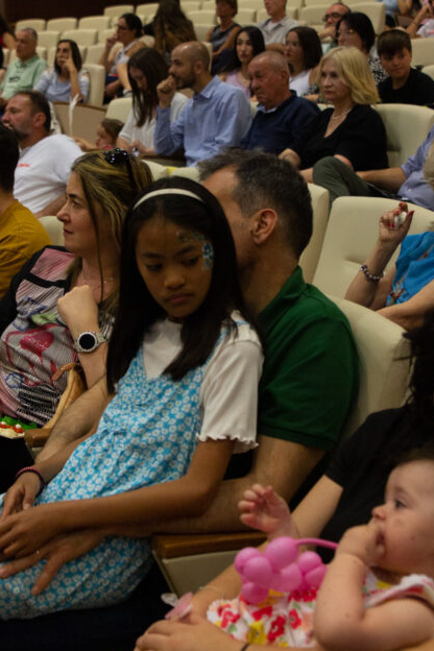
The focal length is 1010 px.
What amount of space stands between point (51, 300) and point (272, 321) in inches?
30.6

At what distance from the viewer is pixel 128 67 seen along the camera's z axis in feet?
17.6

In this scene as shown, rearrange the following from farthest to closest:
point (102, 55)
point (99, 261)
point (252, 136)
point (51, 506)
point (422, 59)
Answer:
point (102, 55) > point (422, 59) > point (252, 136) > point (99, 261) > point (51, 506)

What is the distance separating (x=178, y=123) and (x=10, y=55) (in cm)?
501

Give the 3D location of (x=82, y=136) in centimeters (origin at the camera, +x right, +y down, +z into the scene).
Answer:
(-88, -124, 657)

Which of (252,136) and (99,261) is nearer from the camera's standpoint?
(99,261)

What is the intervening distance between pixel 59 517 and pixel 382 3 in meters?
7.70

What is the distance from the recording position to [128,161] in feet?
7.56

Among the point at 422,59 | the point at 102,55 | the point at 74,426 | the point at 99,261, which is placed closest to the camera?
the point at 74,426

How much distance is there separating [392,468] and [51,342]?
1.08 meters

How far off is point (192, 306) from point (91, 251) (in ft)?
2.16

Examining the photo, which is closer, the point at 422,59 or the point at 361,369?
the point at 361,369

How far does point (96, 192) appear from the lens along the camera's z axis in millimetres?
2271

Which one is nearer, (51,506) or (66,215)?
(51,506)

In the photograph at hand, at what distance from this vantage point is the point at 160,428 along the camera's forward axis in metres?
1.70

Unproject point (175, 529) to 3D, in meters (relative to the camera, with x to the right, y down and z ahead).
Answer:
(-0.07, 0.33, 1.67)

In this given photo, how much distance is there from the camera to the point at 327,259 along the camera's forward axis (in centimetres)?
279

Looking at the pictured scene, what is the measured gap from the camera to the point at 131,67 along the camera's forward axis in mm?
5389

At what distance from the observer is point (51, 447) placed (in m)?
1.95

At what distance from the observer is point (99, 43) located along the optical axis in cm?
1047

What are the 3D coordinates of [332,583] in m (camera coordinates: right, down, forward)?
(0.14, 0.32, 1.28)

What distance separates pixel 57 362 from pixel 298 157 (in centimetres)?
233

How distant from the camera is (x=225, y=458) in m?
1.65
